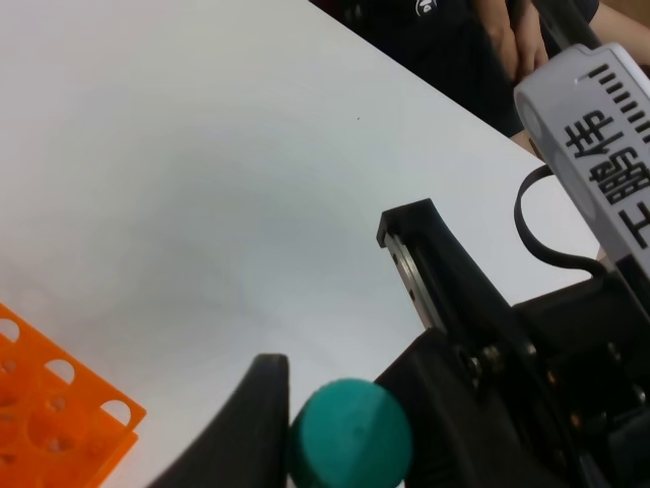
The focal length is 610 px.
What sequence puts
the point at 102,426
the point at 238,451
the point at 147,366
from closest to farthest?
1. the point at 238,451
2. the point at 102,426
3. the point at 147,366

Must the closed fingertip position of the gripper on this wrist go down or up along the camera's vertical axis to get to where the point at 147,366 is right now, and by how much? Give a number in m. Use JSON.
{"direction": "down", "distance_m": 0.039}

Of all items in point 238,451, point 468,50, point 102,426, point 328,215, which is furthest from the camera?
point 468,50

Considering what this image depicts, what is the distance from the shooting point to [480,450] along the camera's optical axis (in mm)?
86

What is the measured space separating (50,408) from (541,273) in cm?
37.3

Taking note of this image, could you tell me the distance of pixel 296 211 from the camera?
1.482ft

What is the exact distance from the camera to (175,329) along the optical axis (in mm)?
378

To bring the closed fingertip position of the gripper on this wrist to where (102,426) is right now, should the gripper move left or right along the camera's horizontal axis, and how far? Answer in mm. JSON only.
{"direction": "left", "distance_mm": 107}

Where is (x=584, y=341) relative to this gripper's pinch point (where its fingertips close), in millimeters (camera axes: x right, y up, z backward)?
(63, 5, -40)

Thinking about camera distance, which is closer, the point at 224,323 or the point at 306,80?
the point at 224,323

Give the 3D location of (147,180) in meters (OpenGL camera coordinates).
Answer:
(-0.127, 0.046, -0.429)

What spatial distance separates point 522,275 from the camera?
1.620 ft

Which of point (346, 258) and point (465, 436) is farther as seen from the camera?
point (346, 258)

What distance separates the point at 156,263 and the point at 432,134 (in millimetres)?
268

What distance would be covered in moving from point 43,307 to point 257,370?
0.946 ft

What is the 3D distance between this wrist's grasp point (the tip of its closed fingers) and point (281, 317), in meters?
0.283

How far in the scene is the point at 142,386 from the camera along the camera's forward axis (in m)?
0.354

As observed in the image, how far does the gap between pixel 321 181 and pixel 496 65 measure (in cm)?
44.3

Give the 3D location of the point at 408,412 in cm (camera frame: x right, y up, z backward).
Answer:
(1.4, -2.9, -11.0)

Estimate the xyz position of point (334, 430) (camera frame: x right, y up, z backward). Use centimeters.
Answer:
(0.1, -2.9, -9.7)

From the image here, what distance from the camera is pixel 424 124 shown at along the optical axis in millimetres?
541

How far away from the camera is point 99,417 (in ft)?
0.928

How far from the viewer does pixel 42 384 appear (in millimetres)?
289

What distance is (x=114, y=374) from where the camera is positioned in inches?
13.84

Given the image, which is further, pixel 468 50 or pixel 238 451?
pixel 468 50

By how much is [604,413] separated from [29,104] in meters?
0.424

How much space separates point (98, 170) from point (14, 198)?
5.5 cm
